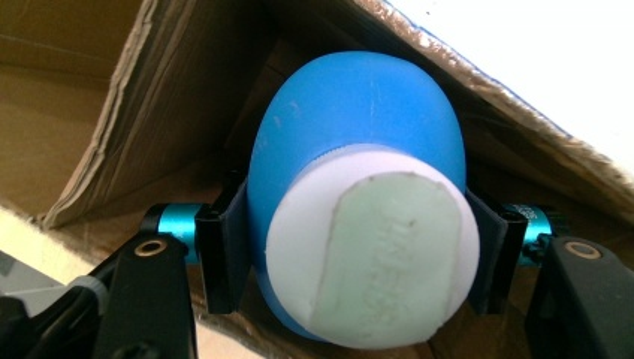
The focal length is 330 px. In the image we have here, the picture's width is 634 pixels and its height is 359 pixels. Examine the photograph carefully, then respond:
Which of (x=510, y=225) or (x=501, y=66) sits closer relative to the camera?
(x=510, y=225)

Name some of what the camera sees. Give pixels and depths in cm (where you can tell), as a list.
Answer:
- blue bottle [359, 141]
- white cap [371, 250]: 6.2 cm

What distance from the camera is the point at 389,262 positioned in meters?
0.06

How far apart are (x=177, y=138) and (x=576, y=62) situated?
0.859ft

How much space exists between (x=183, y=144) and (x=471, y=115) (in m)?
0.12

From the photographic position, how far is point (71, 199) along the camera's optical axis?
0.09 meters

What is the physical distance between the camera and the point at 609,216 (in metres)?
0.10

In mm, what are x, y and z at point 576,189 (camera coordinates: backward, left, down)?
(-83, -66, 2)

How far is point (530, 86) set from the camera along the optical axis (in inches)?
8.98

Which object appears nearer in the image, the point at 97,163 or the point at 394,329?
the point at 394,329

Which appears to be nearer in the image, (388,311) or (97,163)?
(388,311)

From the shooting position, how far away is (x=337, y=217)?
61 mm

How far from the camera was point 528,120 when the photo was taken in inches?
2.99

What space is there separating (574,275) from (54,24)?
0.781 ft

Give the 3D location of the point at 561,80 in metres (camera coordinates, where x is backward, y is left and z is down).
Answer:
(-0.226, -0.172, -0.070)

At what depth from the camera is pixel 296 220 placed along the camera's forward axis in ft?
0.21

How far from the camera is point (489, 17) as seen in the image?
0.22 metres

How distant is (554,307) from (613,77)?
24.2cm
